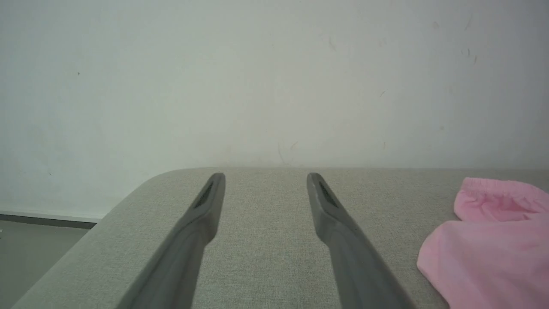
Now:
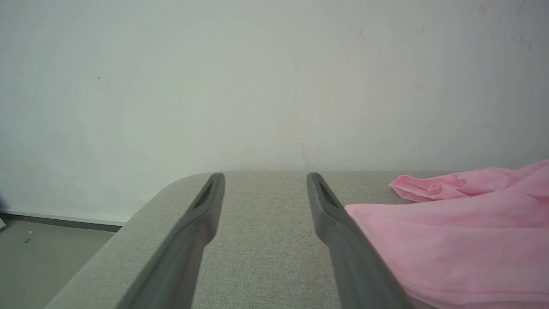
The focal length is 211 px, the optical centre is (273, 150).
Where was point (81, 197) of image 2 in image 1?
[54, 193]
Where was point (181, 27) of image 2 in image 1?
[163, 27]
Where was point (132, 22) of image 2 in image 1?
[114, 19]
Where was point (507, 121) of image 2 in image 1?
[458, 126]
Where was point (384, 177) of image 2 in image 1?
[348, 173]
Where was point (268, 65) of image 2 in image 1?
[247, 68]
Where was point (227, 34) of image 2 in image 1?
[208, 36]
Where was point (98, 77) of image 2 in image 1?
[77, 71]
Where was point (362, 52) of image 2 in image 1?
[332, 60]
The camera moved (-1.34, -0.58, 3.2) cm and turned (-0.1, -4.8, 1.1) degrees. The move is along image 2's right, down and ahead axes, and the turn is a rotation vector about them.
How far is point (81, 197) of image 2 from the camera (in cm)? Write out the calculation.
Same point in image 1: (54, 193)
Lens distortion: too large to triangulate
Depth ≈ 81.3 cm
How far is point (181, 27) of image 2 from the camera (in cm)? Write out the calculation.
Same point in image 1: (163, 27)
Lens distortion: small
Corrected for the turn = (163, 27) rotated by (0.1, 4.8, -1.1) degrees = (182, 33)
Disparity in y = 33 - 27 = 6 px, too small to triangulate
Depth ≈ 44.6 cm
